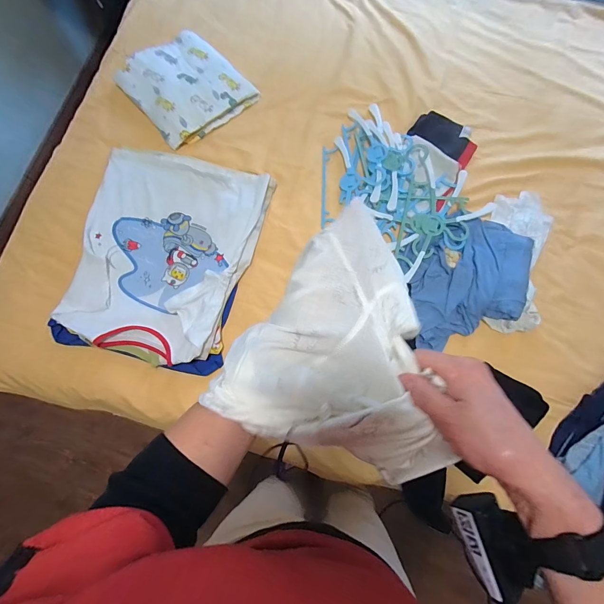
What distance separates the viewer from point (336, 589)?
233 millimetres

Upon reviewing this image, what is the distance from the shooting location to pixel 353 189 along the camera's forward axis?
2.791 feet

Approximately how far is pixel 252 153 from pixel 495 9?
0.89 meters

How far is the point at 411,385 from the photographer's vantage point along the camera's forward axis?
287mm

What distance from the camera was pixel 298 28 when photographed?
105.1 centimetres

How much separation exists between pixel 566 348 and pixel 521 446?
2.338ft

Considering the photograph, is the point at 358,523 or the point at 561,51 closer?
the point at 358,523

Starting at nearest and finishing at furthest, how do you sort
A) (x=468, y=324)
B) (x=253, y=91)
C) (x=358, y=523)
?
(x=358, y=523) < (x=468, y=324) < (x=253, y=91)

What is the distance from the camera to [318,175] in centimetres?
88.4

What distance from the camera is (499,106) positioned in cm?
93.0

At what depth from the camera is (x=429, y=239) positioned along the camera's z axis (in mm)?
812

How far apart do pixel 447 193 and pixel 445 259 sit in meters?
0.18

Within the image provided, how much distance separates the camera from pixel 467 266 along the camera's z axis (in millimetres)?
798

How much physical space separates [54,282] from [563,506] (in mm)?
1078

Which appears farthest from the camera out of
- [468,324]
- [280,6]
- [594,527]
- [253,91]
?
[280,6]

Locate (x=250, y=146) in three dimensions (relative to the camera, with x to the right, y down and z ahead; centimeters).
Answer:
(-14.3, -43.1, 92.9)

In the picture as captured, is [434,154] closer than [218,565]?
No

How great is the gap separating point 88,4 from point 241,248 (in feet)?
4.00

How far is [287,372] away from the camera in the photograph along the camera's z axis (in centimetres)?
30.3

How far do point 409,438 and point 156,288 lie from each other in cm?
69.5

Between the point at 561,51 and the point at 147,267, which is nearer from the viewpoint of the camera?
the point at 147,267

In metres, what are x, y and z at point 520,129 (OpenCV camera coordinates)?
(0.591, -0.465, 0.905)

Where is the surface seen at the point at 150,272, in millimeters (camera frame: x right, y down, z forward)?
(-369, -71, 816)
